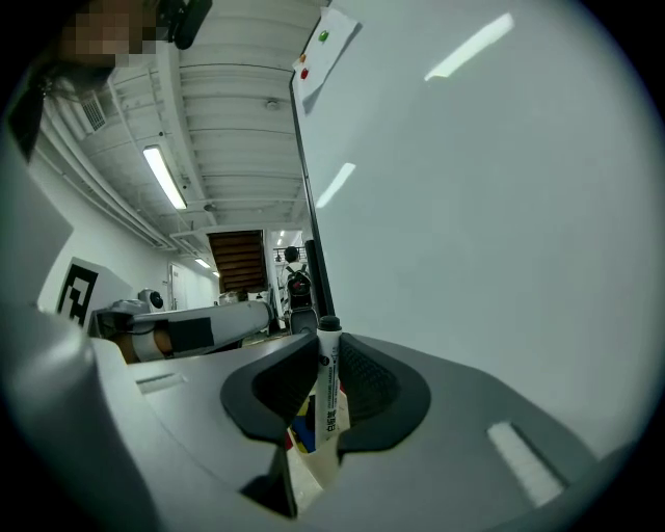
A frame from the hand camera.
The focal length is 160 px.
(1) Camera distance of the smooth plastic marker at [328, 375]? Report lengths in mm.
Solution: About 96 millimetres
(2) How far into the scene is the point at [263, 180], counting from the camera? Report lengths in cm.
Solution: About 210.9 centimetres
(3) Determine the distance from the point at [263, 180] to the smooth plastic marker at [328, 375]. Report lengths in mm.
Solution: About 2638 millimetres
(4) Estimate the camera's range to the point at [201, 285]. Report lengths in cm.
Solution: About 382.4 centimetres
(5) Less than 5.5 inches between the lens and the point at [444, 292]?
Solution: Yes
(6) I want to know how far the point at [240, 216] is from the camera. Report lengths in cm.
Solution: About 280.2 centimetres
